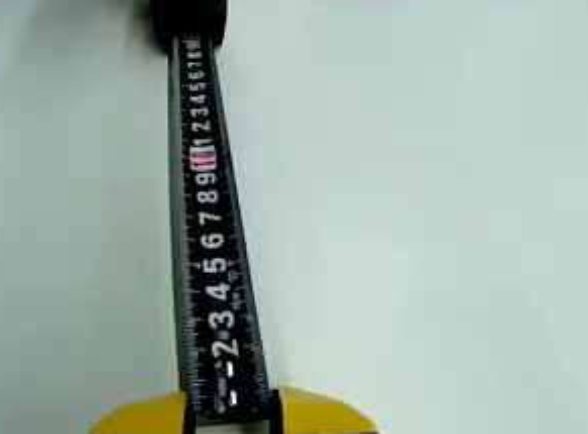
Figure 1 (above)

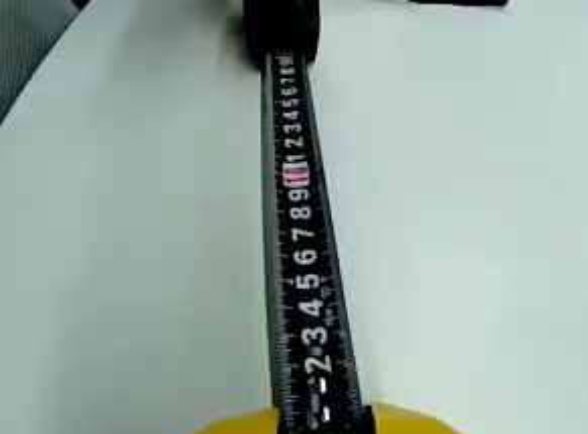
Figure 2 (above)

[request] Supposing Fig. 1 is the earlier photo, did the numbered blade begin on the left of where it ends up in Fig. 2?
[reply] Yes
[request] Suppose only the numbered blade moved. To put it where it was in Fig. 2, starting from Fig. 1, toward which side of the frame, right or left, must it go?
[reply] Right
